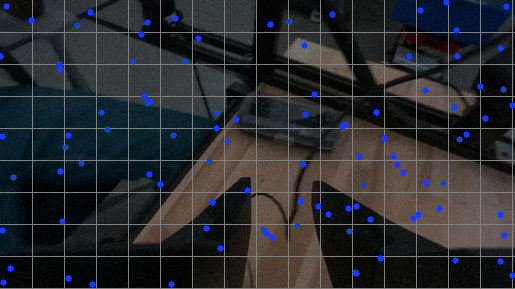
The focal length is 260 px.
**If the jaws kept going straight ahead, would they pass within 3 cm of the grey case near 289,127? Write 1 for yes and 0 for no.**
0

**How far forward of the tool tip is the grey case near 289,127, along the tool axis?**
27.5 cm.

